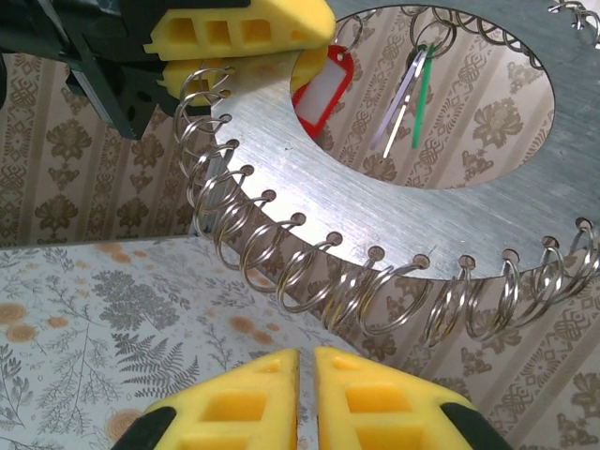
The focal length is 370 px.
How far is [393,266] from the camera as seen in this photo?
0.092 m

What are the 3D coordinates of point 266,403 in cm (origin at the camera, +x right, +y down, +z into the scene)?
(-0.7, 3.3, 6.6)

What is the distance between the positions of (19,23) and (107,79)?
0.031m

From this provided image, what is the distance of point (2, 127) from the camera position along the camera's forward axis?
0.535 m

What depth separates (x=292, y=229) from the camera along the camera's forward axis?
9.8 centimetres

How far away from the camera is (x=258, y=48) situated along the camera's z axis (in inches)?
5.10

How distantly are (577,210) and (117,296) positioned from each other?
57.1 centimetres

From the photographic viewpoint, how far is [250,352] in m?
0.539

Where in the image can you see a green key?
(419, 108)

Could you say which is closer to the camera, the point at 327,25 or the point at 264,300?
the point at 327,25

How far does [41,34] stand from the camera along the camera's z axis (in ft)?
0.416

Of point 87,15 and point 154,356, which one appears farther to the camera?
point 154,356

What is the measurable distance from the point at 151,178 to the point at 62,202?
0.169 meters

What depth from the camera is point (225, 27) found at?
125 mm

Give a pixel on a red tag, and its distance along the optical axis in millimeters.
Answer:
(319, 90), 160 millimeters

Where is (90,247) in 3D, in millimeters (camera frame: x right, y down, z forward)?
(-366, 38, 626)

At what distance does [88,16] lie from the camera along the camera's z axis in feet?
0.367

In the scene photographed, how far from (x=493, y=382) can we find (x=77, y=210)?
76.7cm

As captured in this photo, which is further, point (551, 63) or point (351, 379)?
point (551, 63)
